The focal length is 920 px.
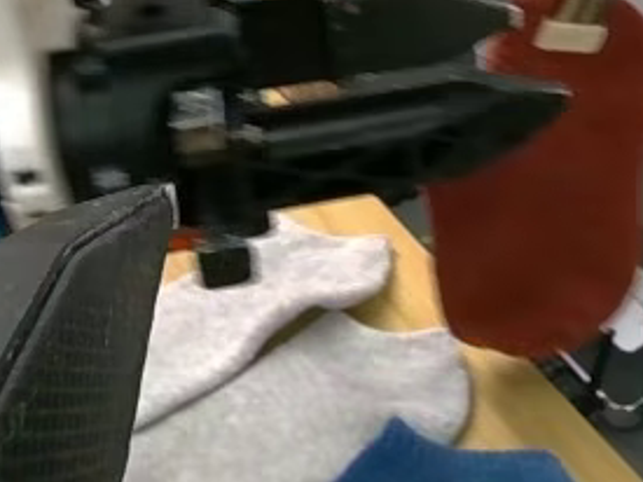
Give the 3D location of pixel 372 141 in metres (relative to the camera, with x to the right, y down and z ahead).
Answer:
(0.012, -0.022, 0.205)

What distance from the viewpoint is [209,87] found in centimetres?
20.6

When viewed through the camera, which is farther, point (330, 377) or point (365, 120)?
point (330, 377)

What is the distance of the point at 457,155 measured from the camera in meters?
0.21

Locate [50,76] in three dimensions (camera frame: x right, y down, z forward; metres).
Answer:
(-0.059, -0.037, 0.205)

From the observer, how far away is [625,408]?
1.09 metres

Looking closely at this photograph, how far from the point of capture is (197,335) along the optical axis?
1.481 ft

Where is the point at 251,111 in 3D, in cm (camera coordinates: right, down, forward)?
(-1.5, -2.9, 20.7)

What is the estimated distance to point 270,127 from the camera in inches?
8.06

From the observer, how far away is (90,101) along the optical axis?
203mm

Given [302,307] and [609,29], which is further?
[302,307]

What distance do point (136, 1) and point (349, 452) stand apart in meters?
0.22

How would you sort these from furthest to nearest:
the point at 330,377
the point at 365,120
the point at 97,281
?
the point at 330,377 > the point at 365,120 > the point at 97,281

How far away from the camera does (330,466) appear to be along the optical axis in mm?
380

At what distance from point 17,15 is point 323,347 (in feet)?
0.86

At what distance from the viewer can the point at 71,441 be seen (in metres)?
0.08

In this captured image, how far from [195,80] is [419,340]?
9.22 inches

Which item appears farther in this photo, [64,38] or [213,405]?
[213,405]

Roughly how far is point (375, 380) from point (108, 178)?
0.22 metres

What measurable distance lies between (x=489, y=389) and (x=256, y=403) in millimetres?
102

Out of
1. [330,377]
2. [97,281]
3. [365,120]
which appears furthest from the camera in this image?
[330,377]

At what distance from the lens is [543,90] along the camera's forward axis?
0.20m

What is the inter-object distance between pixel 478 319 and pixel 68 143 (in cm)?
19.5
